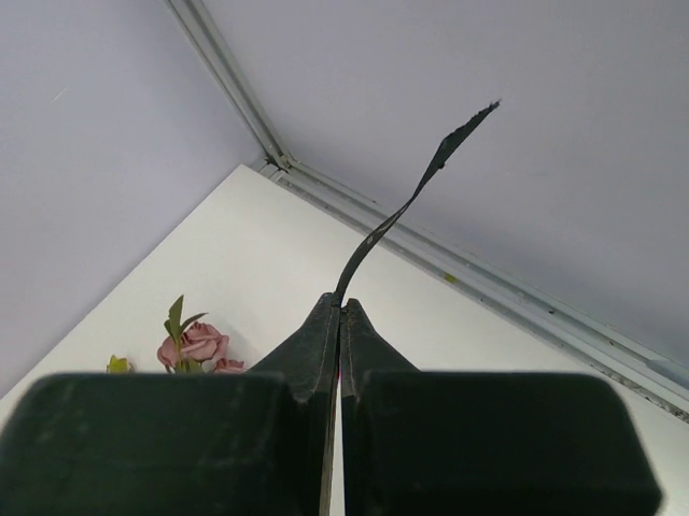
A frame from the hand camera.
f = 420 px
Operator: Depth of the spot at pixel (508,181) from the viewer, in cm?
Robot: 36.4 cm
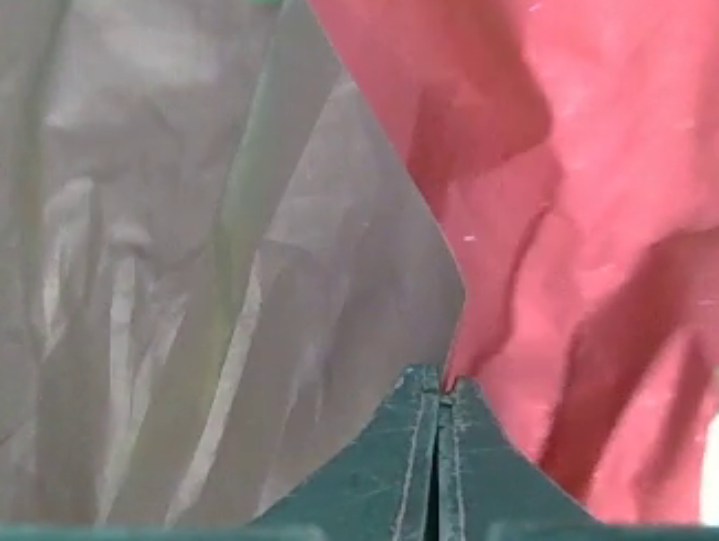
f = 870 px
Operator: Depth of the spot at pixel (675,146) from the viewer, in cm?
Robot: 24.6 cm
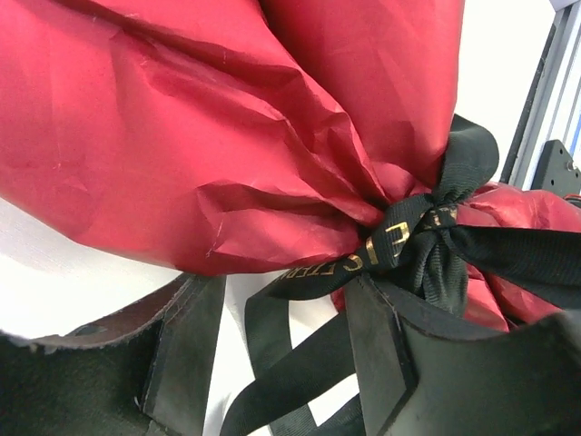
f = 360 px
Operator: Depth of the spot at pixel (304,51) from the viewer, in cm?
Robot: 9.1 cm
